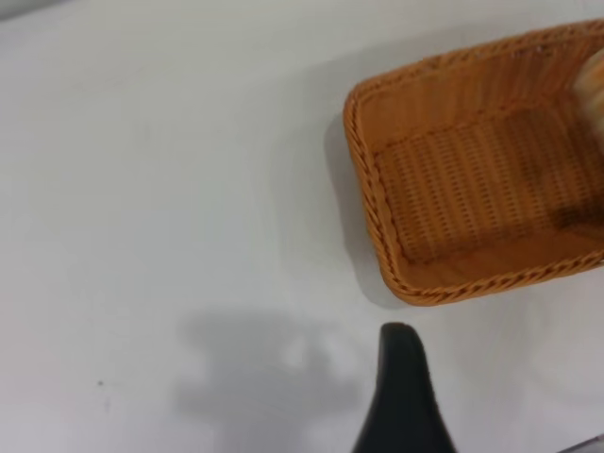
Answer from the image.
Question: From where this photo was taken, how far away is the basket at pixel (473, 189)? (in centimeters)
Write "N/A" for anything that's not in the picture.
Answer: 56.2

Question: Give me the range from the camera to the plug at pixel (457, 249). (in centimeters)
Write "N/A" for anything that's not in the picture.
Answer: N/A

